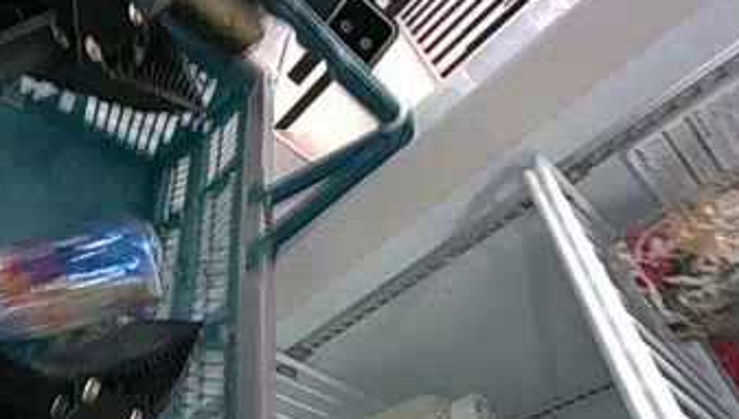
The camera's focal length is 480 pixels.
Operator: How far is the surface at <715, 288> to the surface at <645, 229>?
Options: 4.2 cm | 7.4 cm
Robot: 4.2 cm
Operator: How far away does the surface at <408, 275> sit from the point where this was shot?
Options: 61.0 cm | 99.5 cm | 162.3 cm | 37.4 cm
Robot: 37.4 cm
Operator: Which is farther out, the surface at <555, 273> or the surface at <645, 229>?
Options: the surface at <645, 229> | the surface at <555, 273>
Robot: the surface at <555, 273>
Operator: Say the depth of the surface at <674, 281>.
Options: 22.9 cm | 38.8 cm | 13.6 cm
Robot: 22.9 cm
